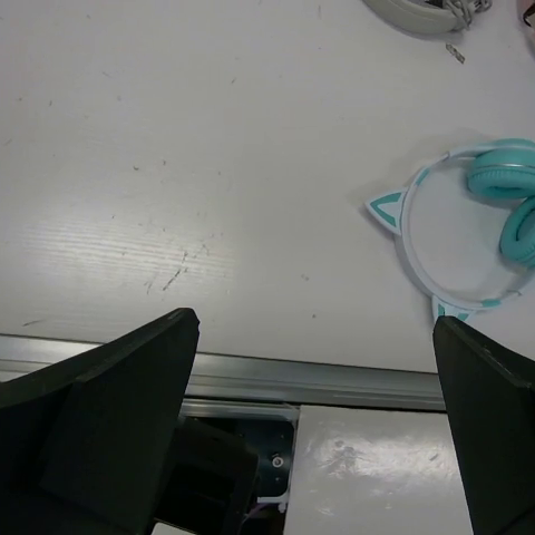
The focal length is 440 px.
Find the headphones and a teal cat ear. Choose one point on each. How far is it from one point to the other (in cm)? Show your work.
Headphones: pixel (511, 167), depth ≈ 45.3 cm
Teal cat ear: pixel (387, 206), depth ≈ 45.7 cm
Gap across the image ≈ 13.5 cm
Depth gap = 45.7 − 45.3 = 0.4 cm
Straight-line distance = √(gap across the image² + depth gap²) = √(13.5² + 0.4²) = 13.5 cm
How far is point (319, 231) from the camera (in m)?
0.454
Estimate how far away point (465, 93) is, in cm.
52.9
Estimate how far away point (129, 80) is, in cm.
40.8
